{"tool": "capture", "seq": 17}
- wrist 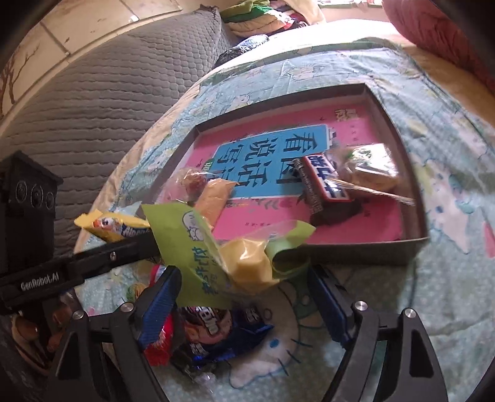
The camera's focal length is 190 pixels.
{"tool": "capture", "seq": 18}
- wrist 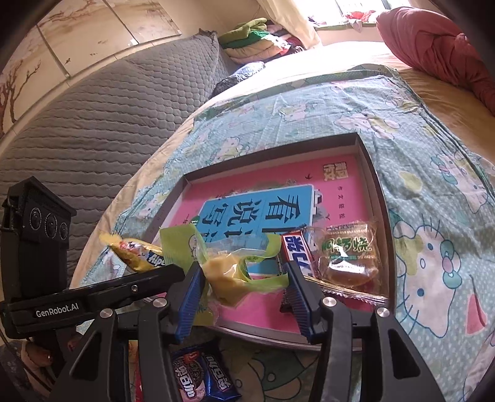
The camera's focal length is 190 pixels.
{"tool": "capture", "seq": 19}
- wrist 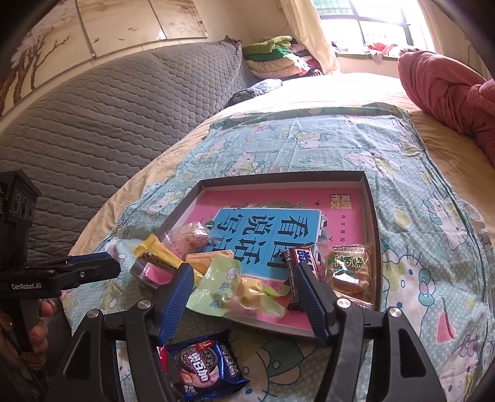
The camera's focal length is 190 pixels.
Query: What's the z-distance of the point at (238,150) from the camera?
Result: 489mm
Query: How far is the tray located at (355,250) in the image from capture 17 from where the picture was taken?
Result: 94mm
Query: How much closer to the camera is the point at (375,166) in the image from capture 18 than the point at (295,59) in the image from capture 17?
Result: 202mm
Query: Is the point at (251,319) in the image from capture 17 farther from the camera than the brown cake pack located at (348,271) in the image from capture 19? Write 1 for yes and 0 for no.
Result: 0
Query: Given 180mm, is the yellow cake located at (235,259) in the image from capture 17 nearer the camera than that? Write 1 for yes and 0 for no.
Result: 1
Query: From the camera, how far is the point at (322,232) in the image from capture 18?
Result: 139mm
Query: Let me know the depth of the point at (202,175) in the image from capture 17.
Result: 222mm
